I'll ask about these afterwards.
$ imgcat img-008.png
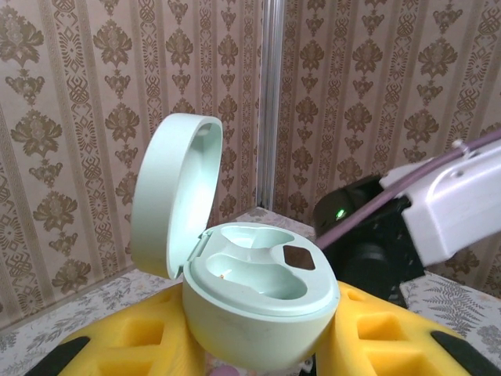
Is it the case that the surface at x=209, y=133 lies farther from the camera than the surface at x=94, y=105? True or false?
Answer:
false
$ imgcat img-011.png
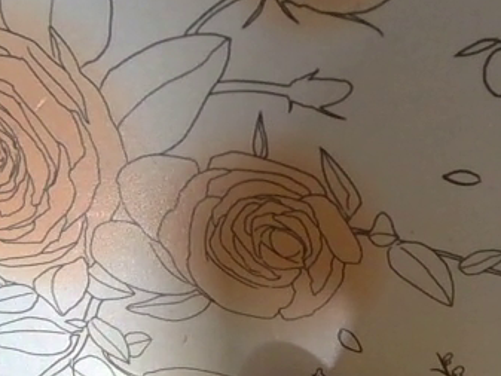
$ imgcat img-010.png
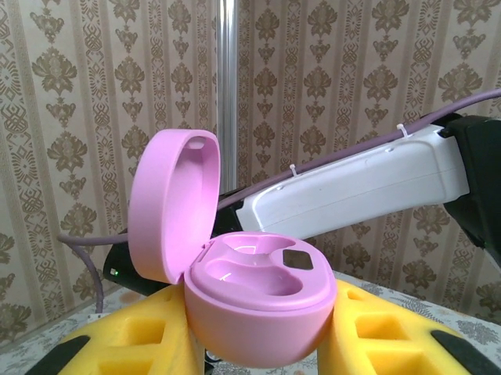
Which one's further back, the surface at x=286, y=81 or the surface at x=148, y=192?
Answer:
the surface at x=286, y=81
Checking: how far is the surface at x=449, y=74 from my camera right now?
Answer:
56.7cm
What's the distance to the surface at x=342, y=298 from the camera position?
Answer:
7.5cm
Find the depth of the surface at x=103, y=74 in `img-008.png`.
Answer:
52.6cm
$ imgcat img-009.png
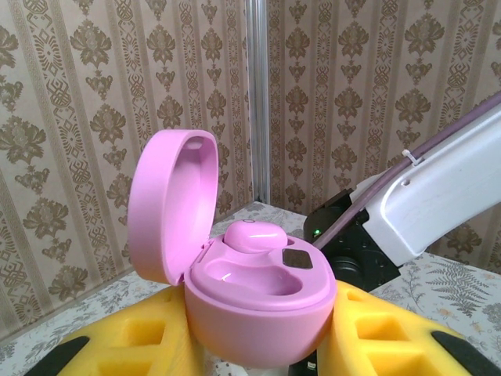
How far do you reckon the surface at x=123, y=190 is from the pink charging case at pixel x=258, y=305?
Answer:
61.7cm
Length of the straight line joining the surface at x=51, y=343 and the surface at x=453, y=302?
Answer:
65.8cm
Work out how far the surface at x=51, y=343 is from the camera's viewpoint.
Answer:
46.8cm
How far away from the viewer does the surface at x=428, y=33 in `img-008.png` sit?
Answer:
59.5cm
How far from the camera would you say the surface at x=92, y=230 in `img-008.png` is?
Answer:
58.4cm
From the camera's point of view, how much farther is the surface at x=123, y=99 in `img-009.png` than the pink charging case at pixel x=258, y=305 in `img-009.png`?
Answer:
51.6cm
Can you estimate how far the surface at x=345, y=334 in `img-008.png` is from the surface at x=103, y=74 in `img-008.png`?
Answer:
58.8cm
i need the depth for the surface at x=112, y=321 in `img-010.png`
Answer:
6.6cm
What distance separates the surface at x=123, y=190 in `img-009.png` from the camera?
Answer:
61.9cm
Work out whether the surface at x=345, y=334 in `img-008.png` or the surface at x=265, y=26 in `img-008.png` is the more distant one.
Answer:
the surface at x=265, y=26 in `img-008.png`
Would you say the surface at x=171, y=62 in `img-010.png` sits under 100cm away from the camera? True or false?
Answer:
true
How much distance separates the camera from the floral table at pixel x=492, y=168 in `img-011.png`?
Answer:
7.0cm
